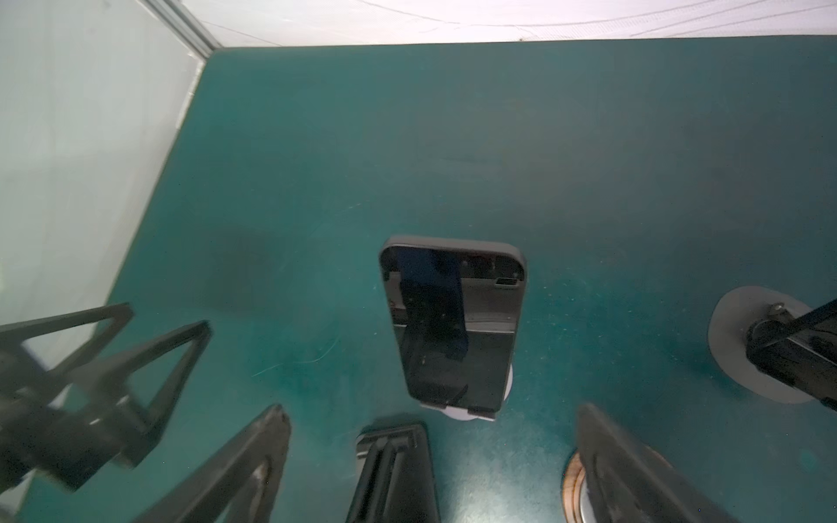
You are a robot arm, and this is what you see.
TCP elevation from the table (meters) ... 0.201
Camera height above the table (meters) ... 0.304
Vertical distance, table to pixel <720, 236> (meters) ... 0.000
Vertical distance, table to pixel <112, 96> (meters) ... 0.080
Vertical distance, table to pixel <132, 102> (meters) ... 0.062
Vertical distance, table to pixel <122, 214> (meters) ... 0.019
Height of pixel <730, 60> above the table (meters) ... 0.000
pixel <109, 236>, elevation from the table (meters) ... 0.021
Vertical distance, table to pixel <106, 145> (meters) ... 0.065
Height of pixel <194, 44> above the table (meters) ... 0.034
